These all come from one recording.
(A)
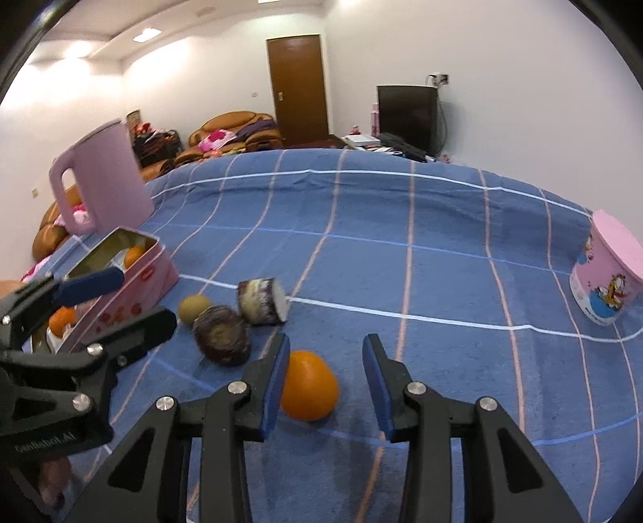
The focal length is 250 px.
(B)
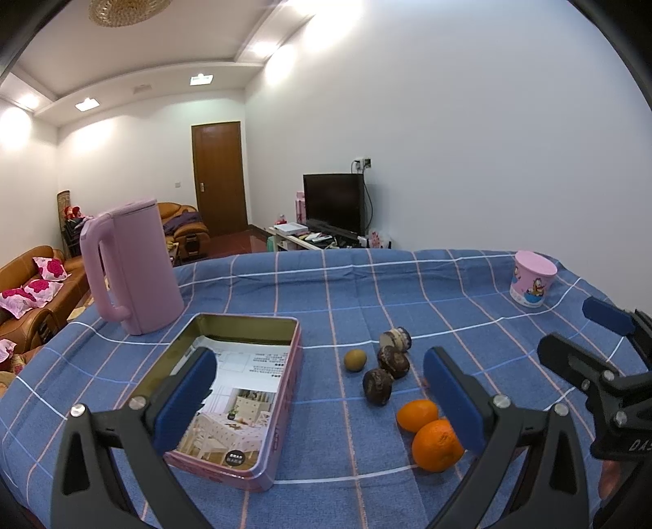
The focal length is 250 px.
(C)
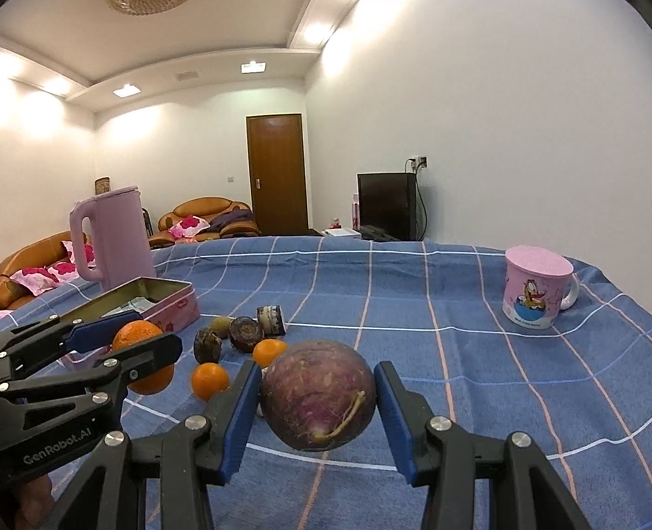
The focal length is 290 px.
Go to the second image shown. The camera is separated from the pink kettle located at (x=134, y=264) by 315 millimetres.
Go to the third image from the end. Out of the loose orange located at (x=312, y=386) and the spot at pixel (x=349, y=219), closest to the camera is the loose orange located at (x=312, y=386).
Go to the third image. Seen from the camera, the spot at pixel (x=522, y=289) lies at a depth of 296 millimetres.
